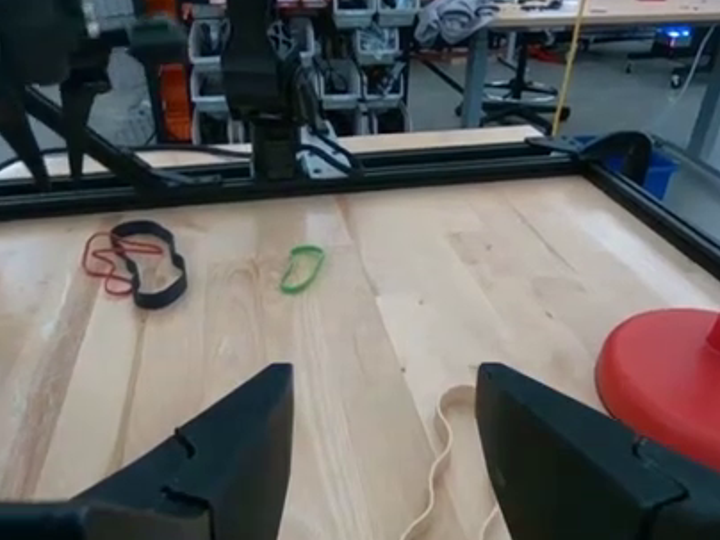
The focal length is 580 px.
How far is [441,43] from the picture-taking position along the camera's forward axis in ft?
6.952

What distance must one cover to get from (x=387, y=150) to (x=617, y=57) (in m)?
4.630

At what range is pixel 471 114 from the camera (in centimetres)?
266.7

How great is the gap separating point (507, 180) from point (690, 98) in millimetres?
3661

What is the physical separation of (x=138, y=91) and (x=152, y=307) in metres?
2.551

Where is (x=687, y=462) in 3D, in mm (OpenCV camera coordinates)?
(38, 23, 69)

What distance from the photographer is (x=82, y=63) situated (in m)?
0.327

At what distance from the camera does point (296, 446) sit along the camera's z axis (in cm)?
34.5

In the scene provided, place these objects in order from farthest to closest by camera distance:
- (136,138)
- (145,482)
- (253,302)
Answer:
(136,138) > (253,302) > (145,482)

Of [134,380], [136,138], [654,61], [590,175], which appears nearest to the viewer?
[134,380]

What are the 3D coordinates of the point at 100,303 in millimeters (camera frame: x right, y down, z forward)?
(-217, 28, 467)

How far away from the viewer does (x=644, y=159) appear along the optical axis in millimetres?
705

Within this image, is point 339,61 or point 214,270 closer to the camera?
point 214,270

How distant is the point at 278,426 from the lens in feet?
0.285

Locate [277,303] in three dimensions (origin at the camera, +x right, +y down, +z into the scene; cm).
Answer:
(-6.9, 2.8, 47.2)

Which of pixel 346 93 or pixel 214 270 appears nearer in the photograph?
pixel 214 270

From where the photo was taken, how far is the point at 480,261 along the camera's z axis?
53.4 centimetres

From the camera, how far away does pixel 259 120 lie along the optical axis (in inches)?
24.09

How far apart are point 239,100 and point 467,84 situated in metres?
2.162

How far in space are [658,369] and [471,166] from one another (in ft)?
1.197

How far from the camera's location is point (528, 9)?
2.222m

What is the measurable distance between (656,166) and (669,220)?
207.8cm

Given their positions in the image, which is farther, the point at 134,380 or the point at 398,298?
the point at 398,298
